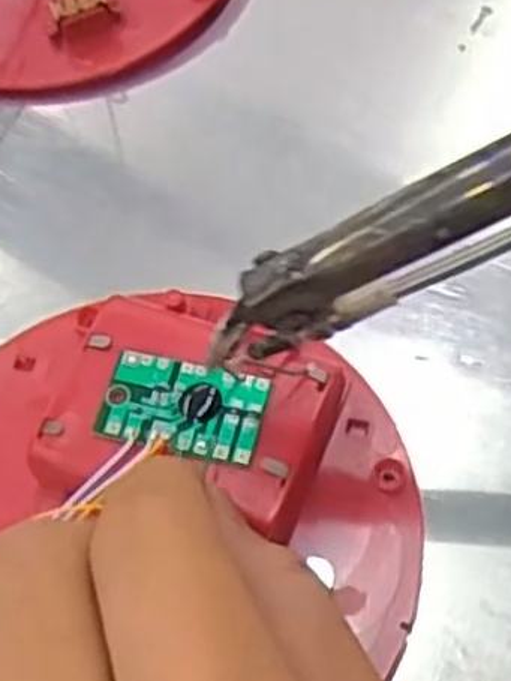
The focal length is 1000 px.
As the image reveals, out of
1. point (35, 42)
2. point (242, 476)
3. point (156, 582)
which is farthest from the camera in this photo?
point (35, 42)

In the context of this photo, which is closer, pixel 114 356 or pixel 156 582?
pixel 156 582

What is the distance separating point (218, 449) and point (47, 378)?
0.184 feet

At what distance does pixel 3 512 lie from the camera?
0.782 feet

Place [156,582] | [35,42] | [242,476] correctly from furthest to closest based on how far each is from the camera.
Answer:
1. [35,42]
2. [242,476]
3. [156,582]

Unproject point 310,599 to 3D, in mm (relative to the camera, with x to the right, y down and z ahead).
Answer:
(10, 47, 180)

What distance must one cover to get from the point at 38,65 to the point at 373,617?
19.1 cm

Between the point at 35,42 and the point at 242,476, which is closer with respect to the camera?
the point at 242,476

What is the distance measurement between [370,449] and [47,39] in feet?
0.529

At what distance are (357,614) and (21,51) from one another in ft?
0.639

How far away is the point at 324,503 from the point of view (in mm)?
229

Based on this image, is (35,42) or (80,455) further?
(35,42)

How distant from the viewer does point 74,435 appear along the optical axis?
9.01 inches

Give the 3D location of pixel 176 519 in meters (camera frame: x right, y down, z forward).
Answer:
(-0.012, 0.028, 0.155)

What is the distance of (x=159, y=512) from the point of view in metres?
0.156

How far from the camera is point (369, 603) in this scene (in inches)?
8.69

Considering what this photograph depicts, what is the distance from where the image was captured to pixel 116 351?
23.6 cm

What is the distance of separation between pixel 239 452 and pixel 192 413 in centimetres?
1.4

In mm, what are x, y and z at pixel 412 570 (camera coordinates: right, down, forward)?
(36, 52, 225)

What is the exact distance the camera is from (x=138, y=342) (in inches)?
9.31

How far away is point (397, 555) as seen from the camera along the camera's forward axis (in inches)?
8.90

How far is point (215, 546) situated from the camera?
153mm

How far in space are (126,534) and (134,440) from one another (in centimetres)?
7.1
